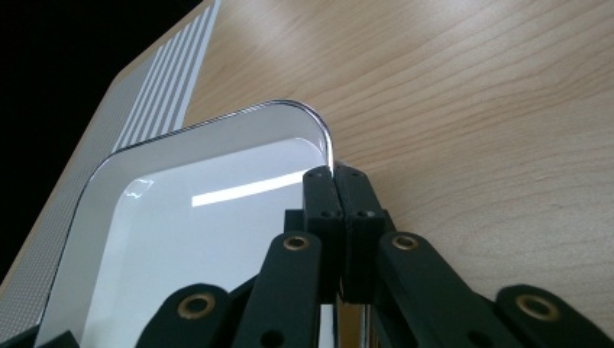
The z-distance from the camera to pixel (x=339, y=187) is 9 cm.
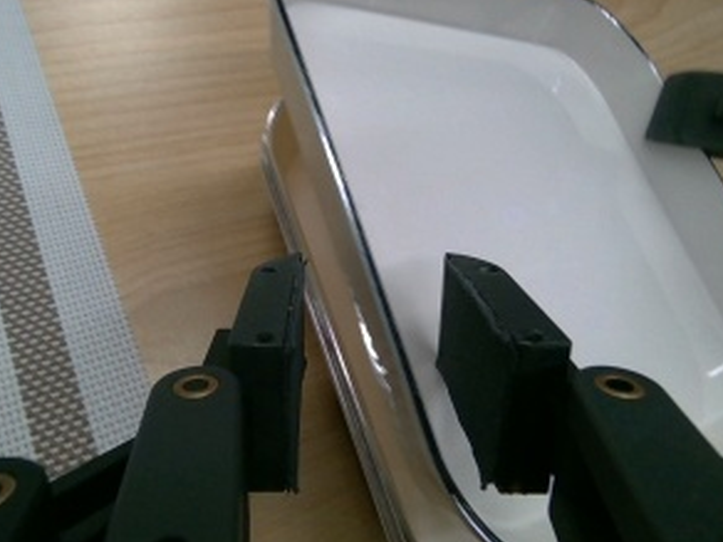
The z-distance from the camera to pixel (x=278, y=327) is 8 cm.
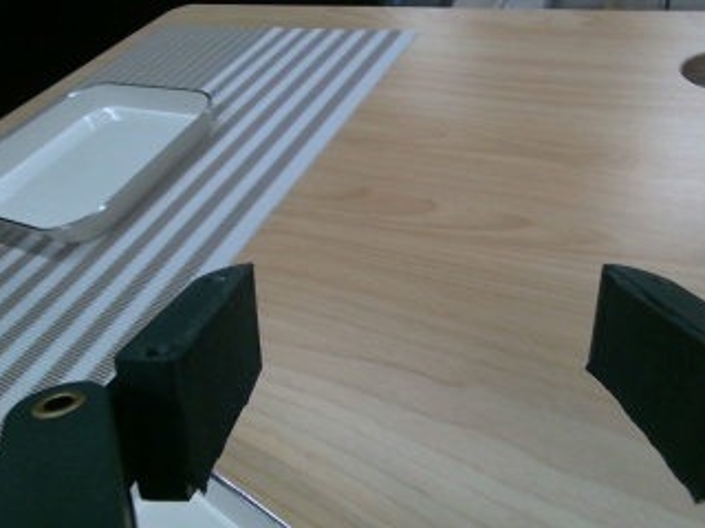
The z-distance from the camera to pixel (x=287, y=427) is 19 cm.
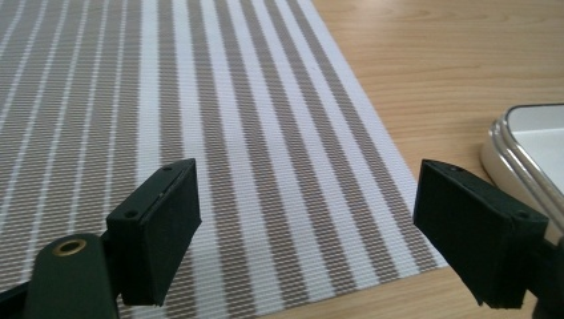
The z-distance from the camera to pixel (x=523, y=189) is 16 cm.
